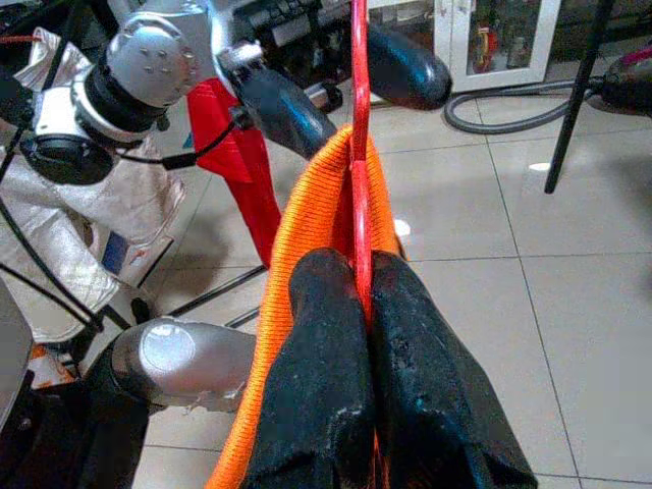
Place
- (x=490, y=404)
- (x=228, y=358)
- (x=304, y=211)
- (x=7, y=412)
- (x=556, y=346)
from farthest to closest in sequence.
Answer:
(x=556, y=346) > (x=228, y=358) > (x=7, y=412) > (x=304, y=211) > (x=490, y=404)

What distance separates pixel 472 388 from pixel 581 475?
38.05 inches

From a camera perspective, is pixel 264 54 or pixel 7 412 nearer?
pixel 264 54

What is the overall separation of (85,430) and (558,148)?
3.942 feet

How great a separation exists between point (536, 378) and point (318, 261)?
991 millimetres

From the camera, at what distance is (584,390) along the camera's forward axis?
0.869m

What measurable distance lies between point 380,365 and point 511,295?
107.4 centimetres

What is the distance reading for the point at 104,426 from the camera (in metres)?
0.384

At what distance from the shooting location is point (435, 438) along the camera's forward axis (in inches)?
2.17

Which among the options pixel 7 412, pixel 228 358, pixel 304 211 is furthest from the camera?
pixel 228 358

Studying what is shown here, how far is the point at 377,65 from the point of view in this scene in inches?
7.06

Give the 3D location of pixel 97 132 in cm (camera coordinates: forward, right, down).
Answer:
(32.0, -17.9, -8.1)

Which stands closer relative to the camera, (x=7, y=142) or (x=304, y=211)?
(x=304, y=211)

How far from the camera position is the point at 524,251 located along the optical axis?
3.624 ft

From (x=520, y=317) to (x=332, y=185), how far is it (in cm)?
101.7

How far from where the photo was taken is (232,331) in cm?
51.3

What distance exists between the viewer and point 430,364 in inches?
2.38

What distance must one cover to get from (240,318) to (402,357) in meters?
1.118

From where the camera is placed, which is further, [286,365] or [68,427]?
[68,427]

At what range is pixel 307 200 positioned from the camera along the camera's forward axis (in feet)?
0.361

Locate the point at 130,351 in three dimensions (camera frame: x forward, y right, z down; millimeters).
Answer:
(431, -205, 122)

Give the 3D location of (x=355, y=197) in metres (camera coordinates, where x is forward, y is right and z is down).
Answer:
(0.089, 0.007, -0.009)

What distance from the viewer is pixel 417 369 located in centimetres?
6.0
